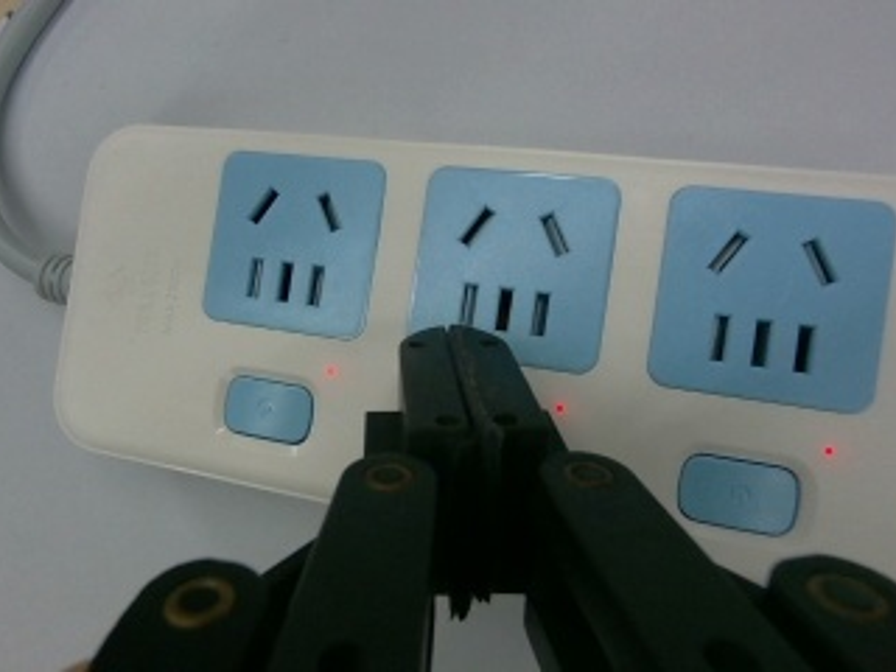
### Is there more horizontal room between the power strip and the left edge of the photo than between it and the right edge?
yes

### Which of the power strip or the blue button at pixel (740, 497) has the larger y coordinate if y increases upward in the image?
the power strip

### Should the camera pan left to bring the power strip to the centre of the shot?
no

